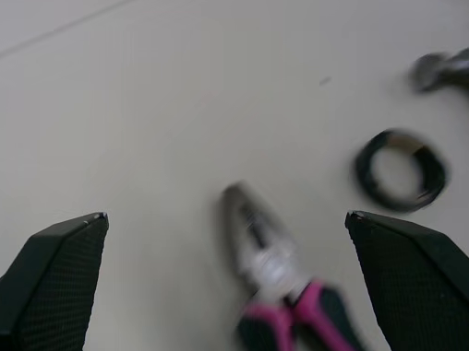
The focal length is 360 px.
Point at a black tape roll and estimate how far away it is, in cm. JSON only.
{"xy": [392, 138], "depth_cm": 18.2}
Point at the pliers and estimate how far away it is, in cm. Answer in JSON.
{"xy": [288, 299], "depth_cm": 13.9}
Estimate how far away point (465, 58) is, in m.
0.191
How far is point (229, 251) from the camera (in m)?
0.163
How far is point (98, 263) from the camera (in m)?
0.097
